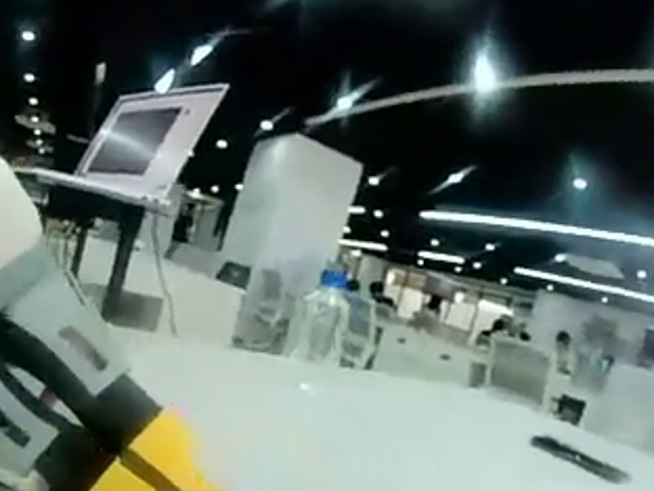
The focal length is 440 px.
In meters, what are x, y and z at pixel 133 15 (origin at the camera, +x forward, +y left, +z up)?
(0.872, 0.439, 0.559)

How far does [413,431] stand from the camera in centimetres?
43.6

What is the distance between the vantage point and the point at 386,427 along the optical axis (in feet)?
1.398

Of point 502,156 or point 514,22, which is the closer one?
point 514,22

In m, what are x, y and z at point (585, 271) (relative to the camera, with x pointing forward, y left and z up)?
(5.248, -3.478, -0.228)

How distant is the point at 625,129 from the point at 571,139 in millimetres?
601

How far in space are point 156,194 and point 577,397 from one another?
2.363 meters

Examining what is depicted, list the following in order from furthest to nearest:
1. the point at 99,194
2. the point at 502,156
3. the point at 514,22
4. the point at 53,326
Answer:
the point at 502,156 > the point at 514,22 > the point at 99,194 > the point at 53,326

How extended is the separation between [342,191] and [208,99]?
4.627 m

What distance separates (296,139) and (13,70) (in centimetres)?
373.4

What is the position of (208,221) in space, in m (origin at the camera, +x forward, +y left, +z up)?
(5.312, 1.440, 0.319)

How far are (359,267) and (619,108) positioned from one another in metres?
3.510

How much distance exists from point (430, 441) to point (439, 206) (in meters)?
5.329

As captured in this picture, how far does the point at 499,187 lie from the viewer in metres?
4.979

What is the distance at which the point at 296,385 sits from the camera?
0.508 m

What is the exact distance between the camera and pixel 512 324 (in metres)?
5.225

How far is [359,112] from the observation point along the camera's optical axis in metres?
4.322

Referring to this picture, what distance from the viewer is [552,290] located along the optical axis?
17.555 ft

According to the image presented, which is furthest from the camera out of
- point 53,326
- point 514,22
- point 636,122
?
point 636,122

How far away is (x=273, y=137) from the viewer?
17.280 feet

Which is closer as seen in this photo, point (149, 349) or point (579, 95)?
point (149, 349)

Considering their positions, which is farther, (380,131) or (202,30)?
(380,131)

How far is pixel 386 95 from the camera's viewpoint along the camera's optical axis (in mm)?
3949
